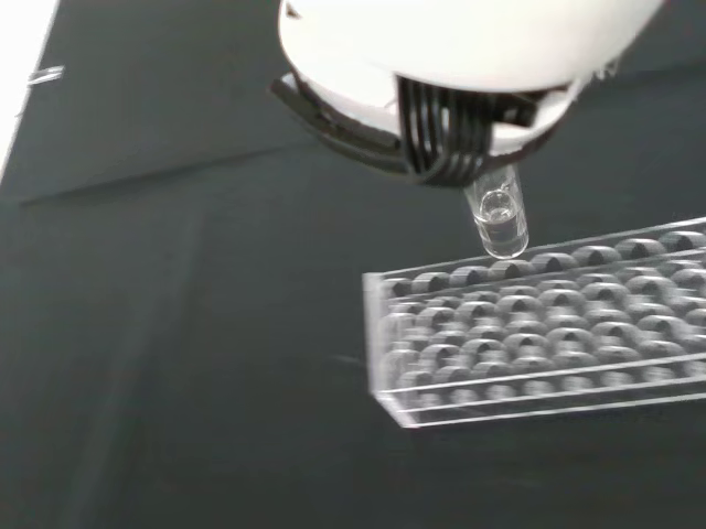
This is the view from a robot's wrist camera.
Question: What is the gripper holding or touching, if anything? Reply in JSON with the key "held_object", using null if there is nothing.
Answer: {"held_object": "clear test tube containing some liquid"}

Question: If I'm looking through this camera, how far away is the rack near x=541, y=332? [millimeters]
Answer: 453

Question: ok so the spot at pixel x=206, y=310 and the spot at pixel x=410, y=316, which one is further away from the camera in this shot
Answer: spot at pixel x=206, y=310

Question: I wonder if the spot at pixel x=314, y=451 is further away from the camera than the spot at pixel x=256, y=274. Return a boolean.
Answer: false

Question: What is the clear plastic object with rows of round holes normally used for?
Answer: Holding test tubes upright

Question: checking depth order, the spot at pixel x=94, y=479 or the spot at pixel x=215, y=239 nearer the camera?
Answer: spot at pixel x=94, y=479

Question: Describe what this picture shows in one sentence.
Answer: A white and black robot gripper is above a dark surface with a clear tube of liquid at its tip, next to a clear plastic rack full of round holes.

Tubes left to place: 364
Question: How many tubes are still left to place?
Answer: 364 tubes

